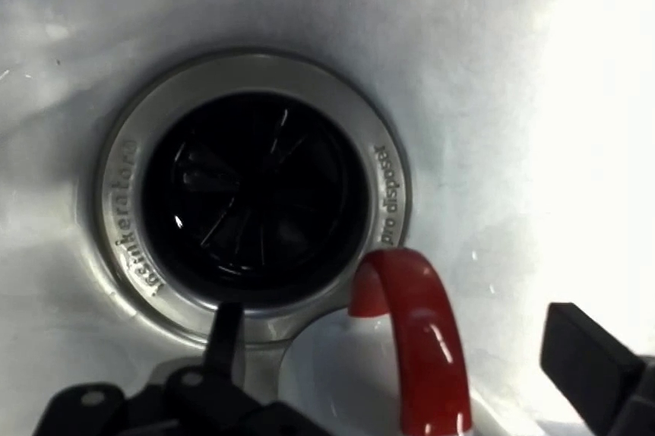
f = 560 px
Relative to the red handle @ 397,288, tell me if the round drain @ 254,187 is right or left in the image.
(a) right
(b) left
b
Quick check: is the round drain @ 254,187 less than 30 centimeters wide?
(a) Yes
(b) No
a
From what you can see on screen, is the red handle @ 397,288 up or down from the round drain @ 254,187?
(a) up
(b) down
b
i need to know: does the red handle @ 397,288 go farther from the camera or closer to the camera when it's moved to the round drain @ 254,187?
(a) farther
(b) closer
a
